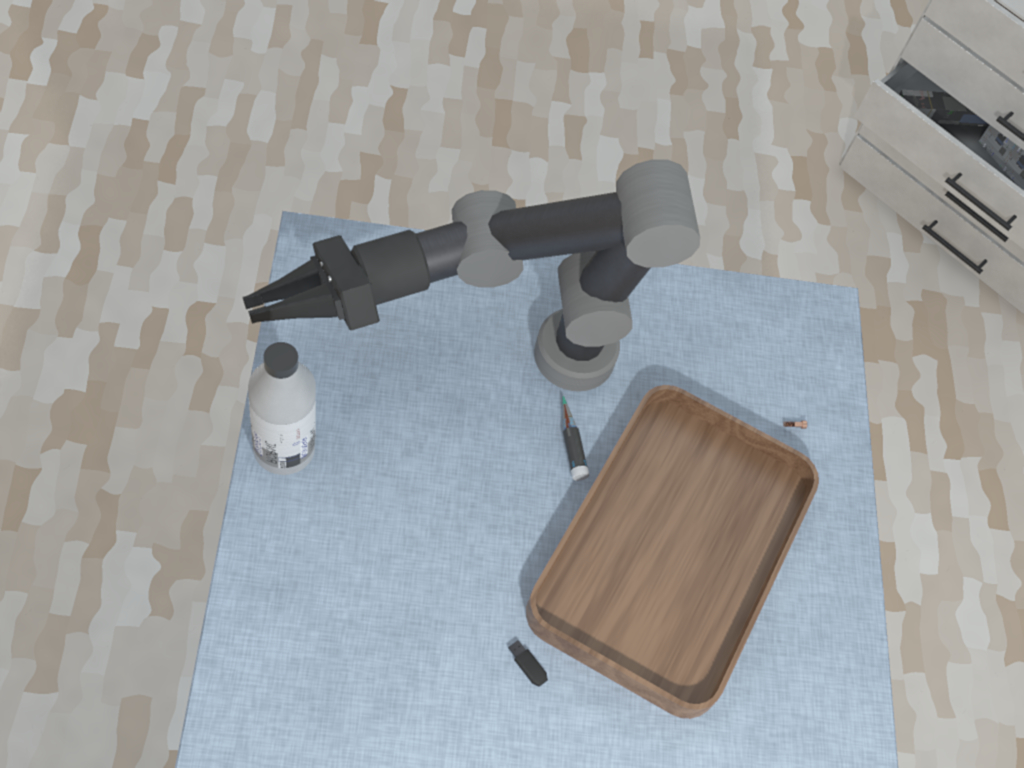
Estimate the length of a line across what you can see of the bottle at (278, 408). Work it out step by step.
Actual size ~ 5.8 cm
Edges: (250, 408), (315, 408)
Size in the image = 315 - 250 = 65 px
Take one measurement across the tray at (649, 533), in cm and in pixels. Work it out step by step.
Actual size ~ 20.0 cm
Edges: (586, 497), (765, 600)
Size in the image = sqrt((765 - 586)**2 + (600 - 497)**2) = 207 px
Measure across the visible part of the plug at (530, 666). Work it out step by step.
Actual size ~ 4.5 cm
Edges: (513, 644), (543, 683)
Size in the image = sqrt((543 - 513)**2 + (683 - 644)**2) = 49 px
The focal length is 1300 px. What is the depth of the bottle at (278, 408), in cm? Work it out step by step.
Distance from the camera = focal length * actual size / size in the image = 1300 * 5.8 / 65 = 116.0 cm
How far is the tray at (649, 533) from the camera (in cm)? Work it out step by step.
Distance from the camera = focal length * actual size / size in the image = 1300 * 20.0 / 207 = 125.6 cm
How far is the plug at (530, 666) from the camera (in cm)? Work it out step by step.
Distance from the camera = focal length * actual size / size in the image = 1300 * 4.5 / 49 = 119.4 cm
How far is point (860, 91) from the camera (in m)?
2.747
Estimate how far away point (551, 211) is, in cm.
121.2
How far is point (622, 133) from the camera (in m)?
2.598
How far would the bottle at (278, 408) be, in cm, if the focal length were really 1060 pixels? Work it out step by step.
Distance from the camera = focal length * actual size / size in the image = 1060 * 5.8 / 65 = 94.6 cm
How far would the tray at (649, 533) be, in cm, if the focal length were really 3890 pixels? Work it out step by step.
Distance from the camera = focal length * actual size / size in the image = 3890 * 20.0 / 207 = 375.8 cm
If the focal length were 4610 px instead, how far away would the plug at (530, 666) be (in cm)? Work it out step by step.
Distance from the camera = focal length * actual size / size in the image = 4610 * 4.5 / 49 = 423.4 cm
